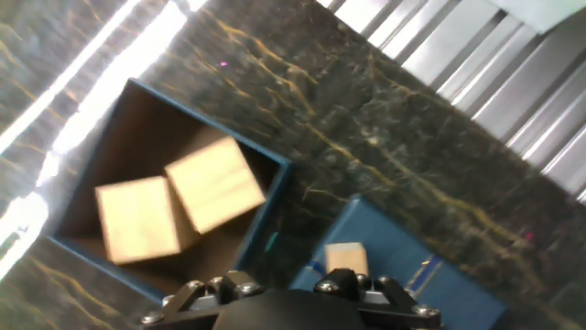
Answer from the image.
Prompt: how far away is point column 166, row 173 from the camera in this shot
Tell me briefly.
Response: Depth: 39.2 cm.

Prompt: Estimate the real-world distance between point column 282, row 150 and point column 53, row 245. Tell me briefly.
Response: Roughly 24.1 cm in a straight line.

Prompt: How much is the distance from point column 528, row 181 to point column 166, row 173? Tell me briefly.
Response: Straight line: 33.1 cm.

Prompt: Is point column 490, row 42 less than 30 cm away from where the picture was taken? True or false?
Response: False.

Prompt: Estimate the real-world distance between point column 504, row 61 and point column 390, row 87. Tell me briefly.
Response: Estimated: 10.4 cm.

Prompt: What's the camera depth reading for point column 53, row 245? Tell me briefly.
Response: Roughly 40.3 cm from the viewpoint.

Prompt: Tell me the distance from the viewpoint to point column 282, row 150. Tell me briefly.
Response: About 38.8 cm.

